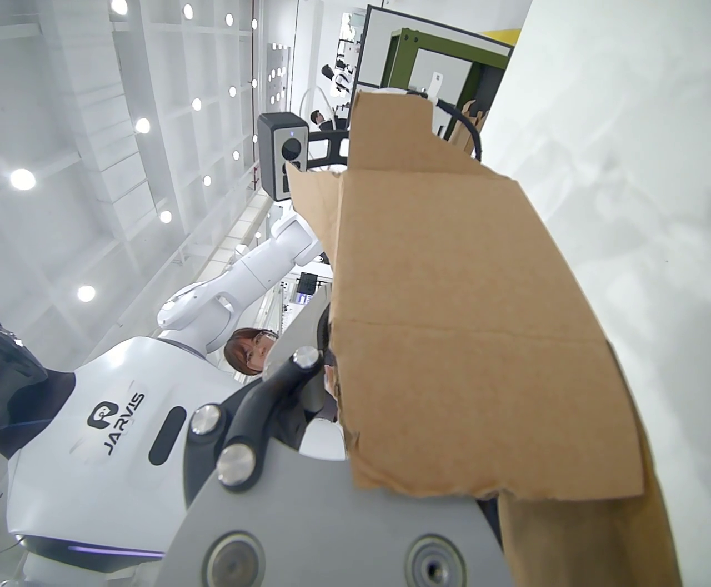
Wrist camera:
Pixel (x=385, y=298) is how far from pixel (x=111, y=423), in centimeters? approx. 39.1 cm
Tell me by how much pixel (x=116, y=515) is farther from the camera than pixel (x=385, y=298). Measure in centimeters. approx. 17.3 cm
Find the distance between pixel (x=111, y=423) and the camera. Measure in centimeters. approx. 28.2 cm
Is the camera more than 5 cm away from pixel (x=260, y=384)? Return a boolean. true
